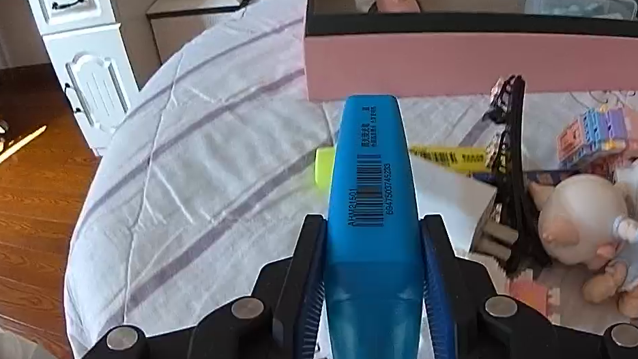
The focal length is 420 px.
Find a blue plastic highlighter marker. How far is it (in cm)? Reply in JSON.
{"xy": [372, 232], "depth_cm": 10.9}
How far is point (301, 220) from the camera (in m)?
0.194
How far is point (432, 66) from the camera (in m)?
0.265
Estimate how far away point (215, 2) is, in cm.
110.4
